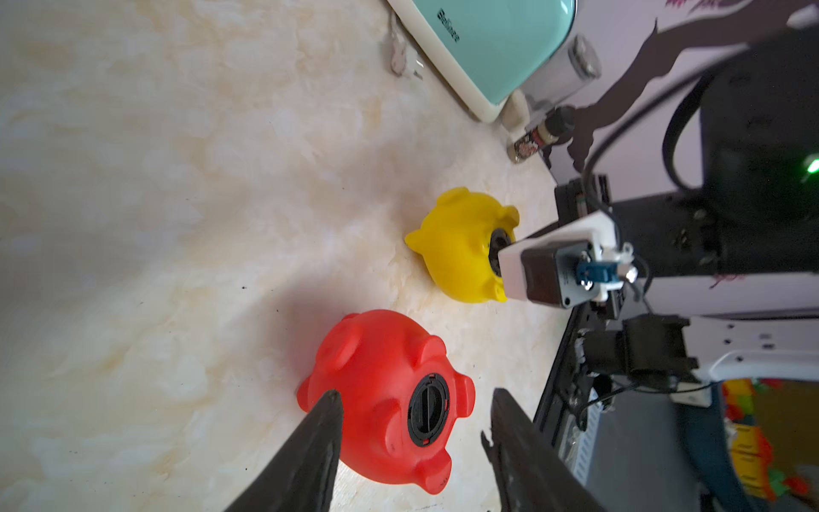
side shift to align with the yellow piggy bank: 56 millimeters right
end effector advance needed to reach the yellow piggy bank: 198 millimeters
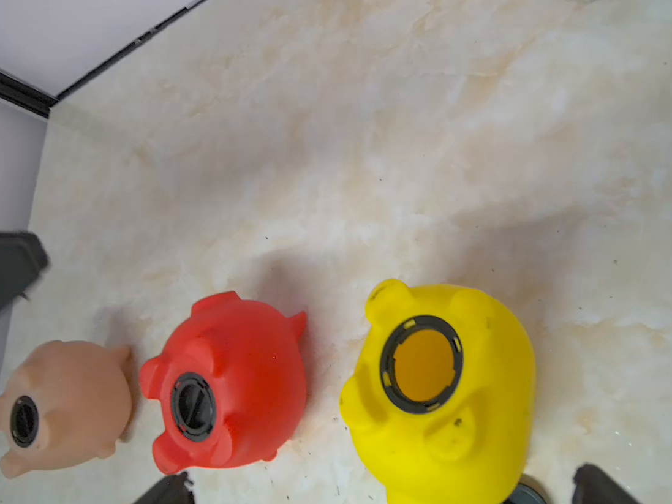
side shift to align with the red piggy bank seen at 226,377: 102 millimeters left
end effector advance needed to reach the yellow piggy bank seen at 438,392: 95 millimeters
